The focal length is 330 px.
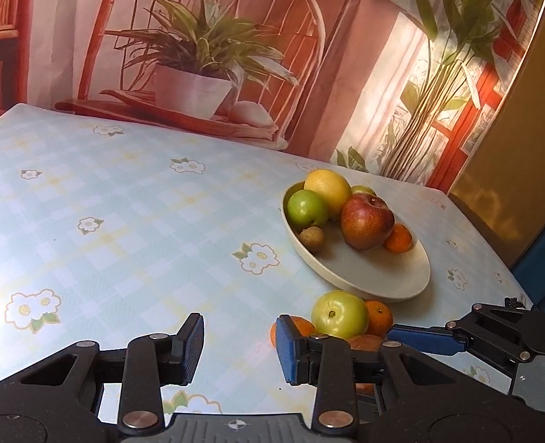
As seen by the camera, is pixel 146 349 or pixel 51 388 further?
pixel 146 349

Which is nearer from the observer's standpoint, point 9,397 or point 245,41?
point 9,397

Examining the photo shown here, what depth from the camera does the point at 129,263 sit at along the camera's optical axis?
25.8cm

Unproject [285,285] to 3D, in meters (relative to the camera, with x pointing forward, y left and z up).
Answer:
(0.303, -0.012, -0.058)

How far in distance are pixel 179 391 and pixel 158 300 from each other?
0.077 m

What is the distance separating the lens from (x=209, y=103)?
57.1 centimetres

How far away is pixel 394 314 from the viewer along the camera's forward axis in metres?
0.323

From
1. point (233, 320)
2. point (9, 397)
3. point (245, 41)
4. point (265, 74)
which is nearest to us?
point (9, 397)

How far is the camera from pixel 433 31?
21.56 inches

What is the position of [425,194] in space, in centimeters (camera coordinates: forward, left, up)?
(64.9, -32.5, 6.0)

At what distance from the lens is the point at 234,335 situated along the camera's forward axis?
0.793 feet

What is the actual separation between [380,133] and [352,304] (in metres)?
0.547

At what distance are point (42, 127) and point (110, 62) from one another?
19.1 centimetres

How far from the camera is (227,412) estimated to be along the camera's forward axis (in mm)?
191

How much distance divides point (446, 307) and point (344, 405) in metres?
0.367

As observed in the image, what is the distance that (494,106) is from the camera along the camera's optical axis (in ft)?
2.224

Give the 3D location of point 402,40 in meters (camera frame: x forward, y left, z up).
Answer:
(0.554, -0.266, 0.360)

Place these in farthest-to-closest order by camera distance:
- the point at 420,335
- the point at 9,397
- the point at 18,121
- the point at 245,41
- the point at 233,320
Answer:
the point at 245,41 → the point at 18,121 → the point at 233,320 → the point at 420,335 → the point at 9,397

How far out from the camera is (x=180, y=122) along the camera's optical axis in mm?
582

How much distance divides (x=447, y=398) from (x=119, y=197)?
331 mm

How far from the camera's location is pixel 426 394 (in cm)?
6.3

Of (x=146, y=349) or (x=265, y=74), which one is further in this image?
(x=265, y=74)

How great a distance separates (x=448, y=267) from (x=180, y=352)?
1.474ft
